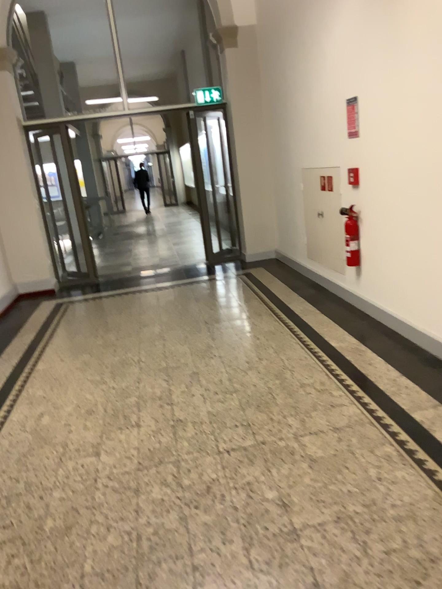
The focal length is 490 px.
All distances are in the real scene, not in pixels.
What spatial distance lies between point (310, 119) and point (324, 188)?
0.69 m

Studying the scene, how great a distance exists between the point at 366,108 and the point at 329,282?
1.87 m

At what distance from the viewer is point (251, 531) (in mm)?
1888

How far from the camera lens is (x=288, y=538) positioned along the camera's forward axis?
1.83 m

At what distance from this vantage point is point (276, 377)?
317 cm

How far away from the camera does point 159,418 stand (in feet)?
9.27

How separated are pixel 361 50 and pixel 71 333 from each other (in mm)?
3423

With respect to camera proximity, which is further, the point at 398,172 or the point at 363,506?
the point at 398,172

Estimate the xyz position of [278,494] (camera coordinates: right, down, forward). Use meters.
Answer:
(0.24, 0.86, 2.07)

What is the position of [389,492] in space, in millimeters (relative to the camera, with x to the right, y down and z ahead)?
(685, 818, 1999)

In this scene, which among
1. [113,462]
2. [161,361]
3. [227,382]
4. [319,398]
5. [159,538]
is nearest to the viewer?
[159,538]

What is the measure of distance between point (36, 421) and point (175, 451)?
3.40 ft

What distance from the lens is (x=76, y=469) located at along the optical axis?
2432 mm

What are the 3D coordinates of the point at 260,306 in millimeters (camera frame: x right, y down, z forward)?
(375, 130, 4781)

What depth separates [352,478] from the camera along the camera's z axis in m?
2.11

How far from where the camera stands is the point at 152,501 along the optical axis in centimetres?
213

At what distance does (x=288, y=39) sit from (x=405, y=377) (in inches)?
147

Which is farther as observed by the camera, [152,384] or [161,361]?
[161,361]

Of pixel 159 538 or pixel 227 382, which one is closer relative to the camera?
pixel 159 538

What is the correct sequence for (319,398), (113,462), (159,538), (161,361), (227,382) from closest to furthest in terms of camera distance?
(159,538) < (113,462) < (319,398) < (227,382) < (161,361)

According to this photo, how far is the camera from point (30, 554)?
6.28ft

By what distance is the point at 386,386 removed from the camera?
2.86 m

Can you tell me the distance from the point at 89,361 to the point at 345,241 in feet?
7.99
